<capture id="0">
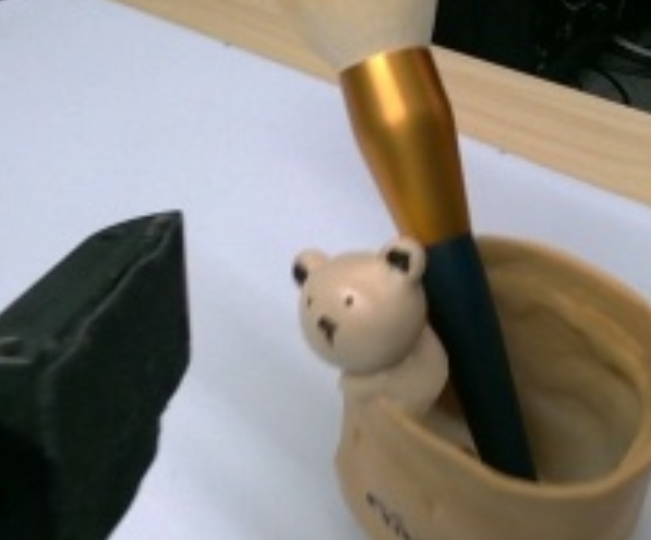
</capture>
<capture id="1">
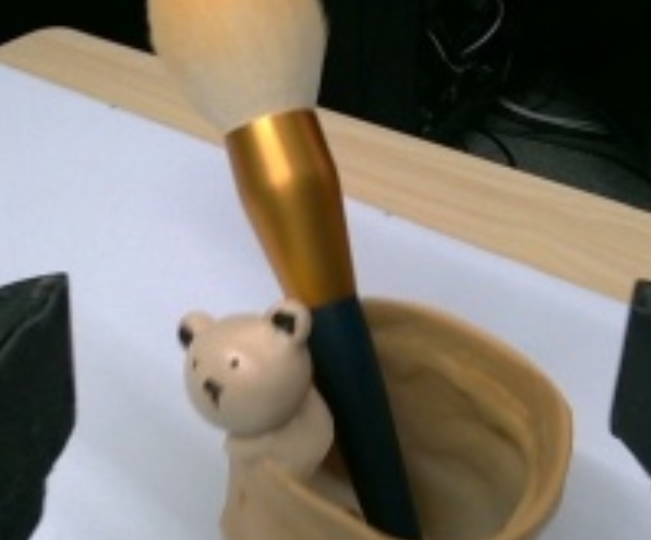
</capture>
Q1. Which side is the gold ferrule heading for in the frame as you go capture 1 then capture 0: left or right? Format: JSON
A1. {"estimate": "right"}

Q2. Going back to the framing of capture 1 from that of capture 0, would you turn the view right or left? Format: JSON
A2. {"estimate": "right"}

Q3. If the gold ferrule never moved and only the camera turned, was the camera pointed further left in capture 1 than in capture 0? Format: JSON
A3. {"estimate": "no"}

